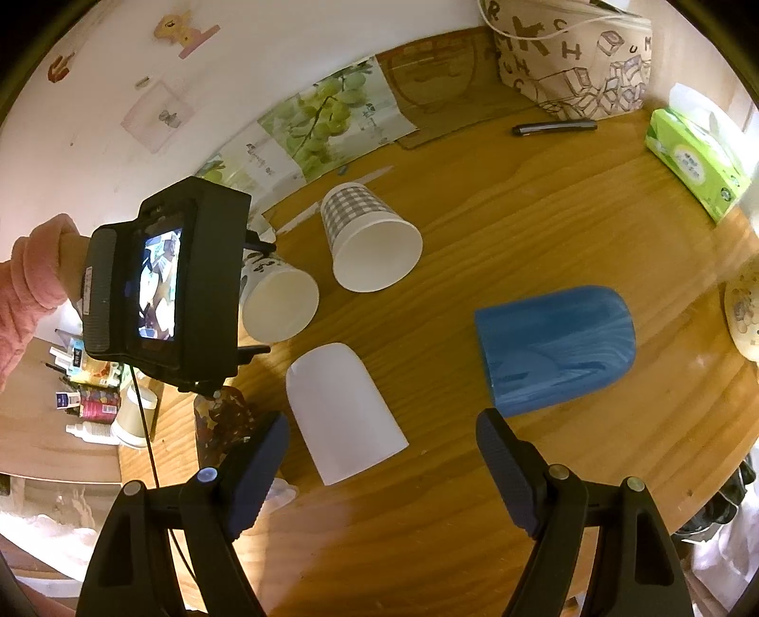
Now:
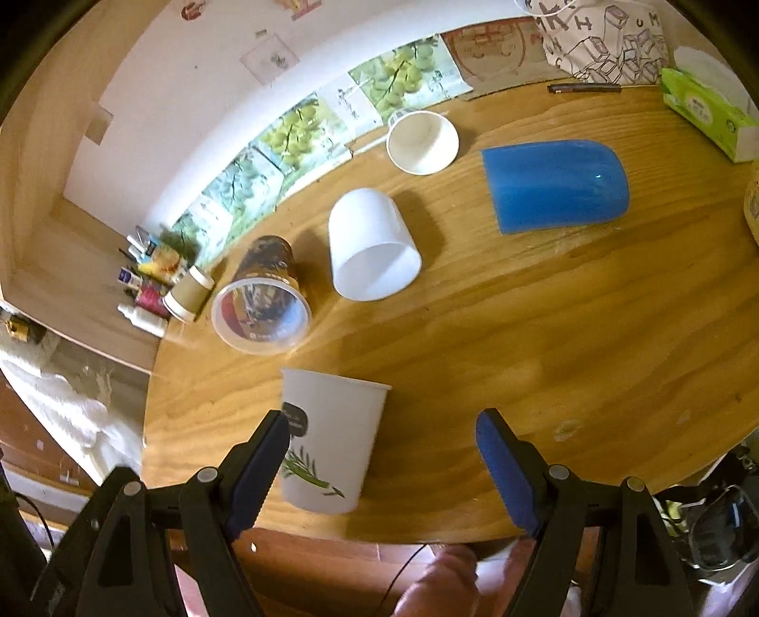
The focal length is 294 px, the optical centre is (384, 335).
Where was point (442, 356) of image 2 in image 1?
[444, 521]
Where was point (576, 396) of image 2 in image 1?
hidden
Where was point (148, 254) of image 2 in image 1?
[76, 364]
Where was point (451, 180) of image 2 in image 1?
[415, 300]
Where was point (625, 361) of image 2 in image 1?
hidden
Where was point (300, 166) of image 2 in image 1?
hidden
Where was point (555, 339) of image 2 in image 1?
hidden
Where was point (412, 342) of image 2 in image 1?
[412, 511]
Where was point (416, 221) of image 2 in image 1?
[384, 367]
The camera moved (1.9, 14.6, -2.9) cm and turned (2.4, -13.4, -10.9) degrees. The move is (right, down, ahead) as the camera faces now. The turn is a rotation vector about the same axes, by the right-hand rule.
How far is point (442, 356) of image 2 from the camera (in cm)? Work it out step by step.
Match in image 1: (444, 521)
Lens distortion: too large to triangulate
Depth by eye ≈ 19.9 cm
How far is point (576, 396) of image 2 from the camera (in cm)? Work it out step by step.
Match in image 1: hidden, so can't triangulate
Depth by eye ≈ 14.5 cm
